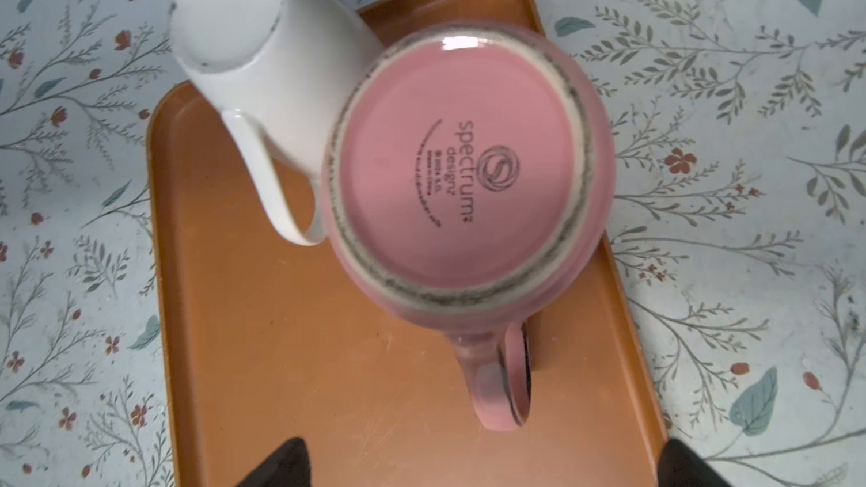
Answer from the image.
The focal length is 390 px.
- Who is nearer to the camera, the white mug seen at <276, 49> or the pink ghost mug seen at <467, 181>?
a) the white mug
b) the pink ghost mug
- b
- What's the grasp width for the pink ghost mug seen at <467, 181>?
a) 4.0 centimeters
b) 7.9 centimeters
- b
